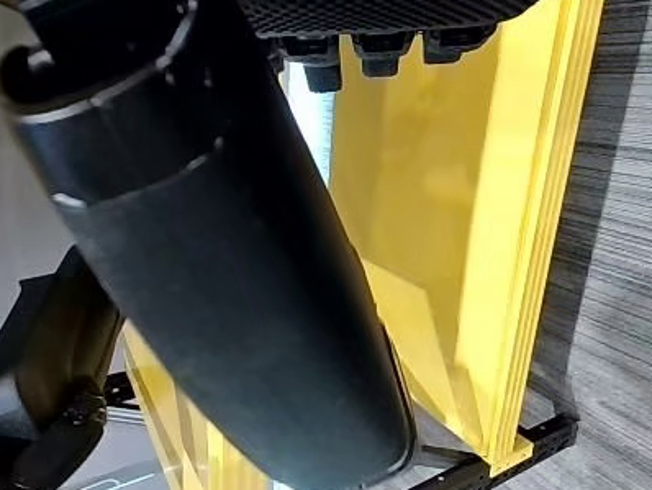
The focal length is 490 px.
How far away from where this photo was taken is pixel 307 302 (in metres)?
0.074

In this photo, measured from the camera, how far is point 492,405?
2.220ft

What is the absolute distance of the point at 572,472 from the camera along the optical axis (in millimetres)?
823

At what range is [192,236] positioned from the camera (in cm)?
6.4

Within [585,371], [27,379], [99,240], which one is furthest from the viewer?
[585,371]

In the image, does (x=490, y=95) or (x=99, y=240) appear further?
(x=490, y=95)

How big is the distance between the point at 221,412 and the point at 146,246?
1.36 inches

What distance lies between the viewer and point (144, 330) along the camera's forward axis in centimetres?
7.4

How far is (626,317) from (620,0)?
1.437 ft

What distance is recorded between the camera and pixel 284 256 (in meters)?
0.070

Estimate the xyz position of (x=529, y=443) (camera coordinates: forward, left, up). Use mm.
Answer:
(729, -293, -284)

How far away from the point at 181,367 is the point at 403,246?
72.2 centimetres

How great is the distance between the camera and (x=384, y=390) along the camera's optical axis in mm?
93

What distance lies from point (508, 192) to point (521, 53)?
0.165 meters

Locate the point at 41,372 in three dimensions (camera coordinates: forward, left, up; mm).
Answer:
(407, 228, -101)

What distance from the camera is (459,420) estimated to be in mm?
734

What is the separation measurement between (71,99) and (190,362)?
0.042 metres

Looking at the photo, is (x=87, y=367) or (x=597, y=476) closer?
(x=87, y=367)

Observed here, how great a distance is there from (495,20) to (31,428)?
43.7cm

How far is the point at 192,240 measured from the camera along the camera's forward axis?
0.064 m

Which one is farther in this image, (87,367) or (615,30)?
(615,30)

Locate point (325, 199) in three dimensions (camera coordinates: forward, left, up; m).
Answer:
(0.076, 0.000, 0.007)

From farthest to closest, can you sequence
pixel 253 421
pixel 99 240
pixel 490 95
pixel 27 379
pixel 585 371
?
1. pixel 585 371
2. pixel 490 95
3. pixel 27 379
4. pixel 253 421
5. pixel 99 240
